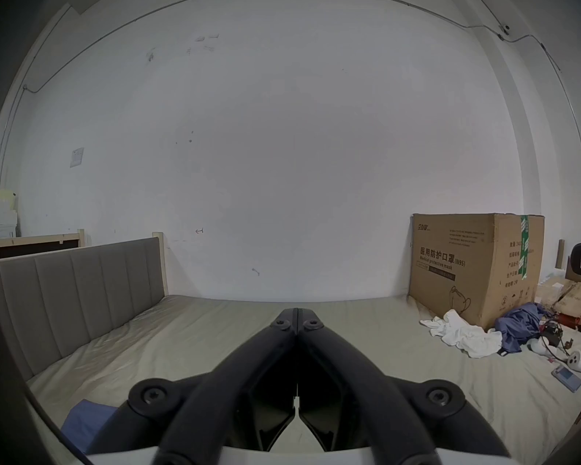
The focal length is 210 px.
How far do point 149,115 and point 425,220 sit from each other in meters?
1.887

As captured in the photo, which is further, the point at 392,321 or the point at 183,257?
the point at 183,257

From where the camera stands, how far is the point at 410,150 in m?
1.066

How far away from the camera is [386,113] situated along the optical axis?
3.446ft

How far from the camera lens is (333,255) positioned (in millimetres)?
1126

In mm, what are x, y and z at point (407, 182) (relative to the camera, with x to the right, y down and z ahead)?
(701, -291, 1084)

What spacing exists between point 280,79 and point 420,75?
1026mm

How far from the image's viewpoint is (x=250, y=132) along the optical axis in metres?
1.084

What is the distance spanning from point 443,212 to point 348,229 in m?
0.672

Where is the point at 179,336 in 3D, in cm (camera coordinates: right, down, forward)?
(-43.6, 41.6, 68.3)

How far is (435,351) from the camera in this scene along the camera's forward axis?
1.767 feet

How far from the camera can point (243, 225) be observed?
1.124m

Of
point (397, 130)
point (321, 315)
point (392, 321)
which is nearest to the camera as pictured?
point (392, 321)

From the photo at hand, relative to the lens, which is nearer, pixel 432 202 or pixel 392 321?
pixel 392 321

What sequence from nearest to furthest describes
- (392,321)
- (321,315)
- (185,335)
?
(185,335), (392,321), (321,315)

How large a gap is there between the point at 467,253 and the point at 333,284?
71.7cm

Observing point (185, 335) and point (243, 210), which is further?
point (243, 210)

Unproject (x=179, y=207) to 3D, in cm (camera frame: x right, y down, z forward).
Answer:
(-66.3, -14.2, 112.2)

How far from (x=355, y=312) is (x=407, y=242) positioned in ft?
1.751

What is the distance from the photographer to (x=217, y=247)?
1135mm

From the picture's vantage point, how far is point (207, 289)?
3.775 ft

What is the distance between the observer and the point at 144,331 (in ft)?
2.196

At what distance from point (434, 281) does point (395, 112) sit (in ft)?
3.363
